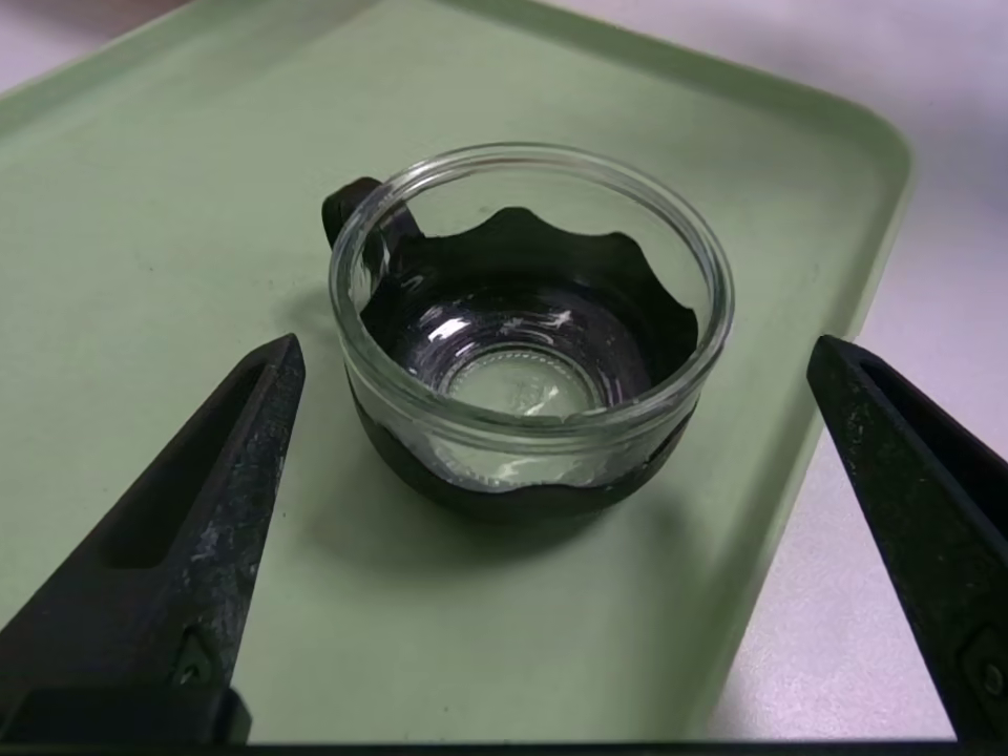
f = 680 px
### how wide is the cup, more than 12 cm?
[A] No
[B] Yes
A

